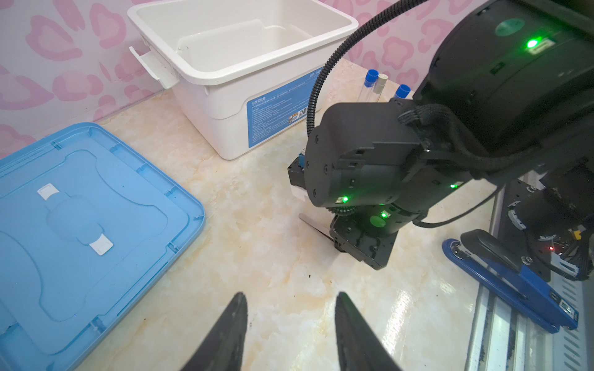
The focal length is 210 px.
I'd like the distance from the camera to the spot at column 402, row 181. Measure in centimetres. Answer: Roughly 14.3 cm
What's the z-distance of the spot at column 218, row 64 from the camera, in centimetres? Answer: Roughly 45.8 cm
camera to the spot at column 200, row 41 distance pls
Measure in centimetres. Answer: Roughly 40.9 cm
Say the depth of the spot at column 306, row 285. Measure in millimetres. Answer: Roughly 291 mm
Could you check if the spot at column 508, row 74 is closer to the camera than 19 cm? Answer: Yes
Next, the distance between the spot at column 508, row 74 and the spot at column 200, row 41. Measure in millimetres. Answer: Roughly 469 mm
